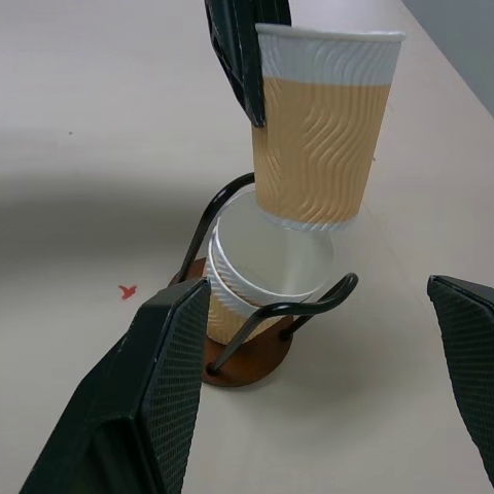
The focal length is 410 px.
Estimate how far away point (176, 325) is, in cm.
7.6
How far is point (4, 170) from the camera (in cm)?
31.4
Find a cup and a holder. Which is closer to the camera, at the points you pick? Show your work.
Cup: pixel (326, 79), depth ≈ 15.4 cm
Holder: pixel (259, 359), depth ≈ 29.6 cm
Depths: 15.4 < 29.6
Answer: cup
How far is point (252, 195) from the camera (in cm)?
23.0
